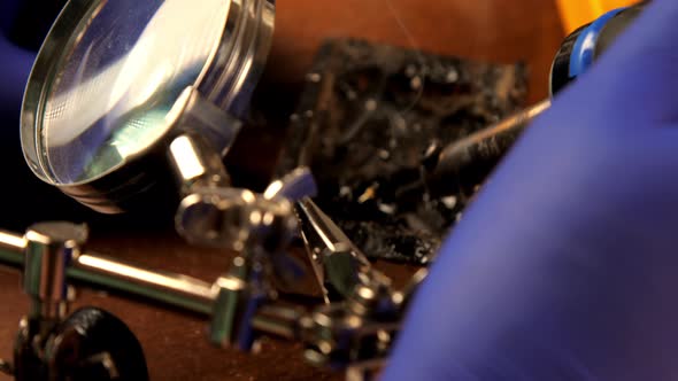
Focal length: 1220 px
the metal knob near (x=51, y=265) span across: 1.2 centimeters
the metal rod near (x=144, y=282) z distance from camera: 32.4 centimeters
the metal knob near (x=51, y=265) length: 2.7 centimeters
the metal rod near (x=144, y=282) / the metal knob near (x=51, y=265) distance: 3.0 centimeters
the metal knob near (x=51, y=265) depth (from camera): 33.6 centimeters
